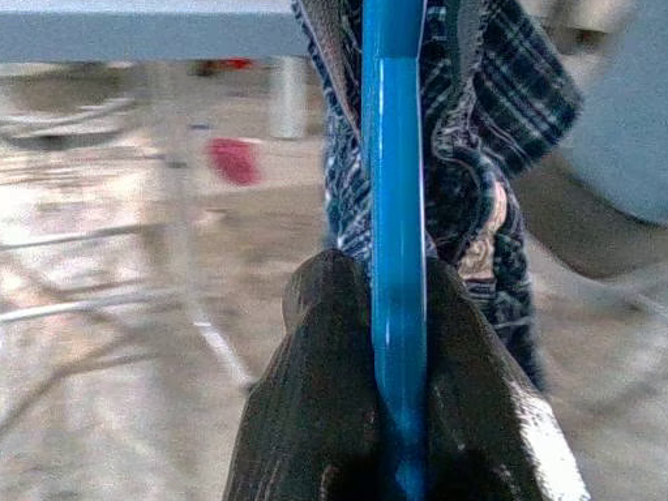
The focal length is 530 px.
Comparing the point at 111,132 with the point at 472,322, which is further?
the point at 111,132

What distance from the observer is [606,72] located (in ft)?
2.933

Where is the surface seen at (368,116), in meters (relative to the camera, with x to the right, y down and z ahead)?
(0.005, -0.021, 0.084)

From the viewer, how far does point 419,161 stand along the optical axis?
7.2 cm

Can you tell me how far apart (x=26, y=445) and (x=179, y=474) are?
0.889ft

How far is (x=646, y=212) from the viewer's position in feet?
2.767

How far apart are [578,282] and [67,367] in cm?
92.5

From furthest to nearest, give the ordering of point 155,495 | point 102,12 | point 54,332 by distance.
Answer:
point 54,332, point 155,495, point 102,12

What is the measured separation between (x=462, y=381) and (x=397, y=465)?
0.012 m

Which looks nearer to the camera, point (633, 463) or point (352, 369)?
point (352, 369)

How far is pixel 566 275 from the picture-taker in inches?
29.73

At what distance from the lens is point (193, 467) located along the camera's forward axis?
0.892 m

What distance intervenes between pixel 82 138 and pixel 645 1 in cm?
95.8

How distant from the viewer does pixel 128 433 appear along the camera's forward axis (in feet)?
3.050

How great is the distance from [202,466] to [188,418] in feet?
0.324

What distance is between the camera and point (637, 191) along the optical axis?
0.847m

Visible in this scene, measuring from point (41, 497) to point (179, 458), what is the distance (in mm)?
217

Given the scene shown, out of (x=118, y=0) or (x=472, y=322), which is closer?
(x=472, y=322)

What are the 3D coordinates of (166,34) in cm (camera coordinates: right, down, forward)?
(-14.7, -18.8, 46.3)

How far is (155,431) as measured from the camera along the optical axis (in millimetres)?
935

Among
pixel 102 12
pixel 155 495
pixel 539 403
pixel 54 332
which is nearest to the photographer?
pixel 539 403

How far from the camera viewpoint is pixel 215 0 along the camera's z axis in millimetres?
499

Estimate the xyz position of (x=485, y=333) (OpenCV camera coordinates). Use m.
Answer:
(0.020, 0.011, 0.070)
